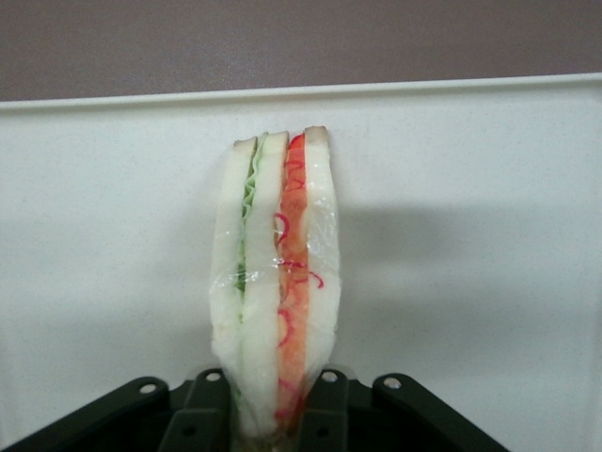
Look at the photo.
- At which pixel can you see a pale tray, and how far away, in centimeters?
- [471, 282], 20.3 cm
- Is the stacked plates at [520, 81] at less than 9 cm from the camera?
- no stacked plates visible
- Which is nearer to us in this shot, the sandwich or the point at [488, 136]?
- the sandwich
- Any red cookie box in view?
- no
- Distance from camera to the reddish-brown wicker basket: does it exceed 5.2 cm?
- reddish-brown wicker basket not visible
